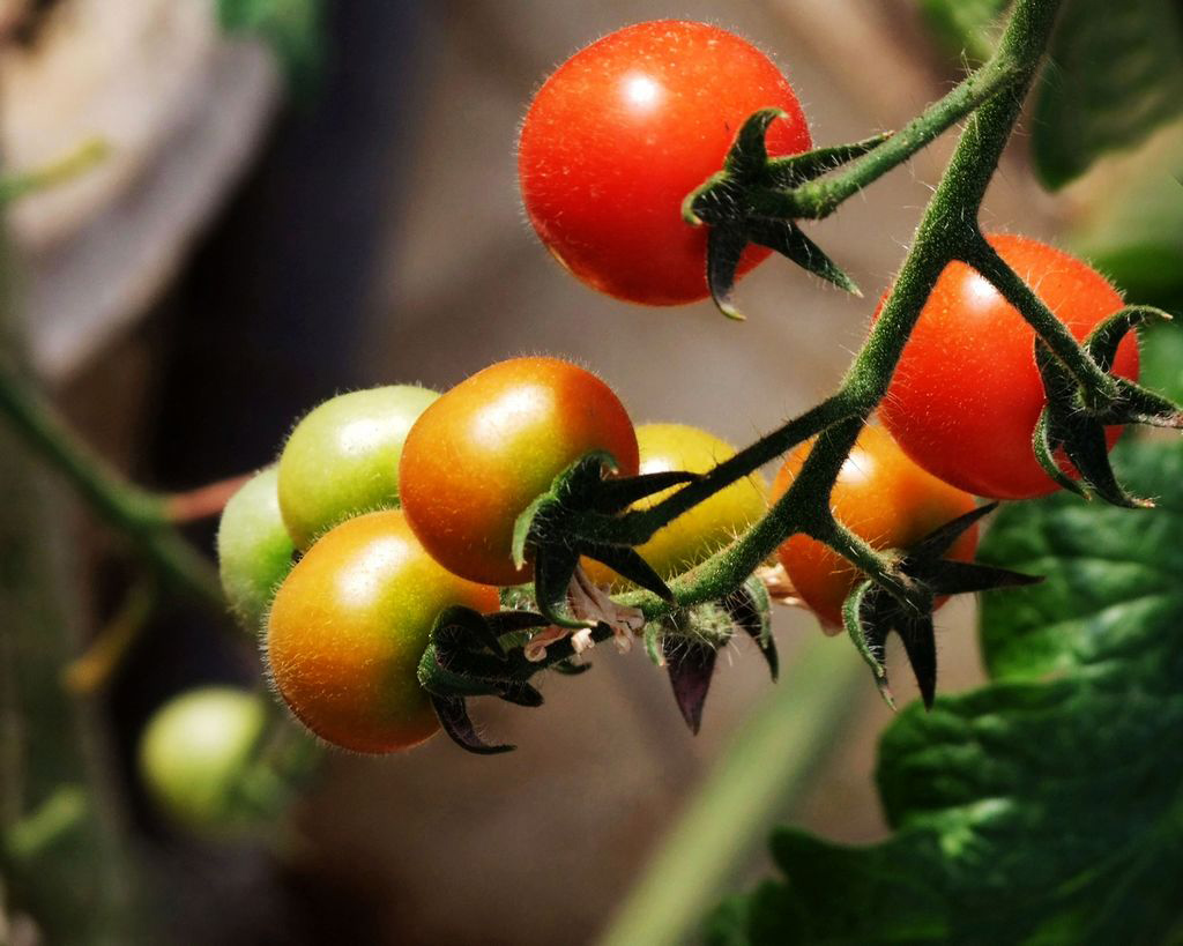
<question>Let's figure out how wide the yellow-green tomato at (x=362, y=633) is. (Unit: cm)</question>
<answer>2</answer>
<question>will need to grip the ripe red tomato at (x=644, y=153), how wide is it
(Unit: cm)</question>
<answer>3</answer>
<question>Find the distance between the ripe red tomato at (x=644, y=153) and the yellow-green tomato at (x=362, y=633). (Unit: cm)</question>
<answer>6</answer>
